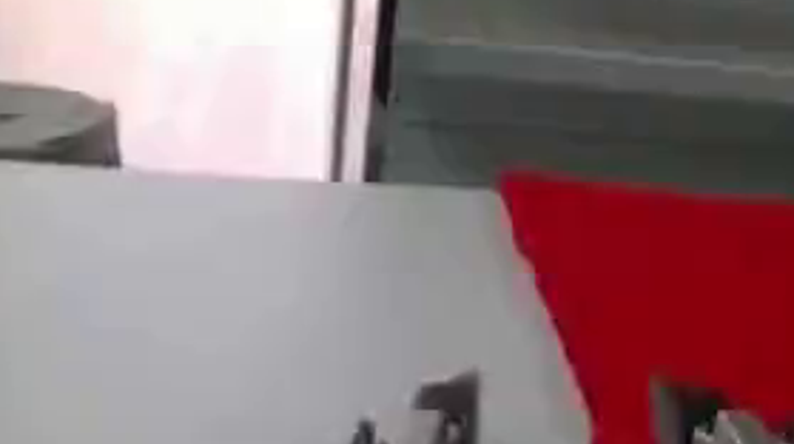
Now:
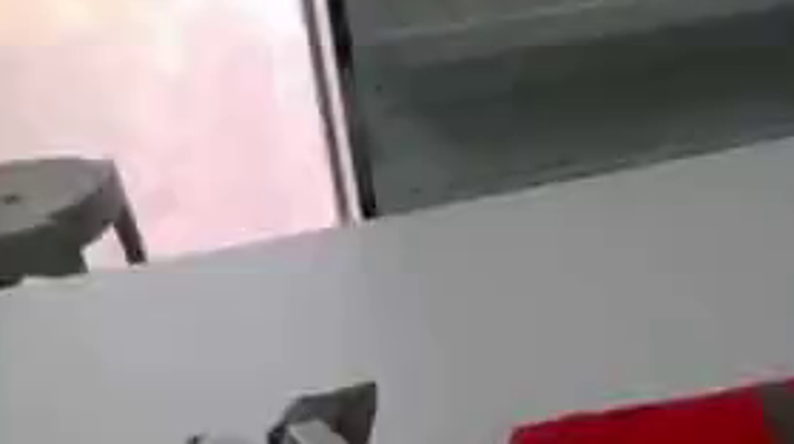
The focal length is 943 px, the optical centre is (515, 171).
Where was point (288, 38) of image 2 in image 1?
[318, 30]
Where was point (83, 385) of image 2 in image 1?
[68, 270]
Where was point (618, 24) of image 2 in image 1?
[652, 85]
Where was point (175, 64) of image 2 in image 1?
[200, 28]
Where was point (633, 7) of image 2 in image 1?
[669, 72]
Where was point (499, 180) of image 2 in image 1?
hidden
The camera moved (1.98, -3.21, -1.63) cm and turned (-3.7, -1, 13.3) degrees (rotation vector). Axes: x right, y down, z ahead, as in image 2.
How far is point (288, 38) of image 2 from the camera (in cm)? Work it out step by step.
Match in image 1: (318, 30)
Lens distortion: small
Corrected for the turn = (318, 30) rotated by (3.7, 1, -13.3) degrees = (299, 16)
Shift in y = 16 − 38 = -22 px
Pixels from centre = 16 − 171 = -155 px
Depth = (focal length × move down − pixels from centre × move ahead) ÷ shift = (943 × (-3.21) − (-155) × (-1.63)) ÷ (-22) = (-3027.03 − 252.65) ÷ (-22) = -3279.68 ÷ (-22) = 149.1 cm
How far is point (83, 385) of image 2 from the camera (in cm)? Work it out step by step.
Match in image 1: (68, 270)
Lens distortion: small
Corrected for the turn = (68, 270) rotated by (3.7, 1, -13.3) degrees = (118, 305)
Shift in y = 305 − 385 = -80 px
Pixels from centre = 305 − 171 = 134 px
Depth = (focal length × move down − pixels from centre × move ahead) ÷ shift = (943 × (-3.21) − 134 × (-1.63)) ÷ (-80) = (-3027.03 − (-218.42)) ÷ (-80) = -2808.61 ÷ (-80) = 35.1 cm
